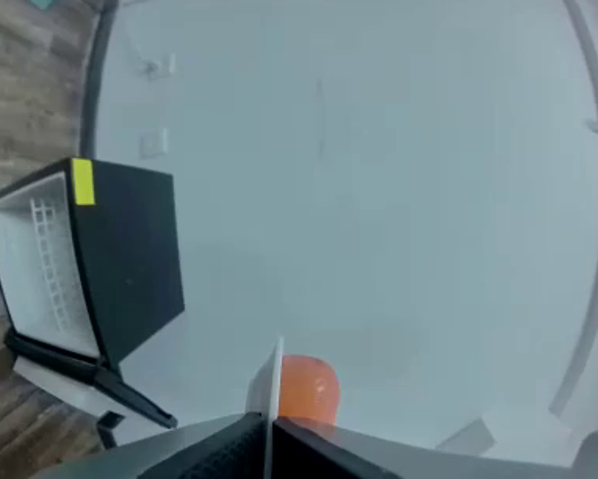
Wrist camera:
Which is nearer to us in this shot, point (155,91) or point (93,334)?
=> point (93,334)
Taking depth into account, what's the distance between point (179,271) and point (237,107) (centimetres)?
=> approximately 52.9 cm
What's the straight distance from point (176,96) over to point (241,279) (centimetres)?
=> approximately 64.1 cm
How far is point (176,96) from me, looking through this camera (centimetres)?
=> approximately 68.8 cm
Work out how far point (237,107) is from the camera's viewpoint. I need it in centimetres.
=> approximately 68.5 cm
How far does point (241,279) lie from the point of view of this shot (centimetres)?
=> approximately 69.9 cm
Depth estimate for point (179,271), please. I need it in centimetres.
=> approximately 65.6 cm
